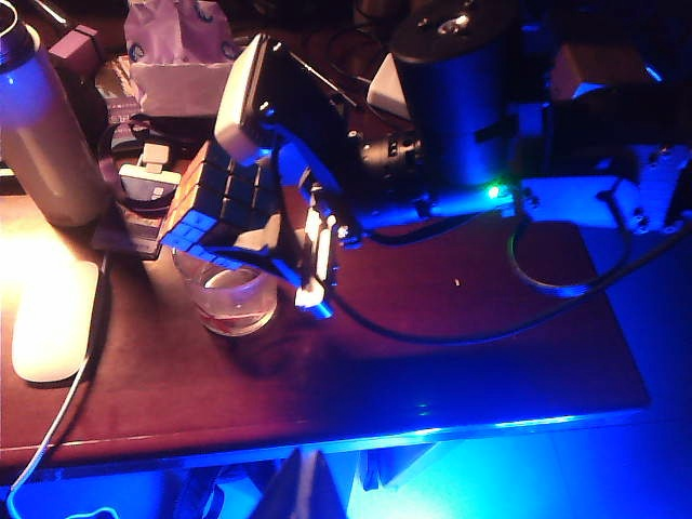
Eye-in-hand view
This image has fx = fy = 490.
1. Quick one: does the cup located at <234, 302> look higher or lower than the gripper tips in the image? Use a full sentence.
The cup located at <234, 302> is higher in the image.
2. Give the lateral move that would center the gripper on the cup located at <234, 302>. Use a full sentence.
The lateral move that lines the hand up with the cup located at <234, 302> is 9.1 cm to the left.
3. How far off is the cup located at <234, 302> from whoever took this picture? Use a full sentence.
The distance from the camera to the cup located at <234, 302> comes out to 39.6 cm.
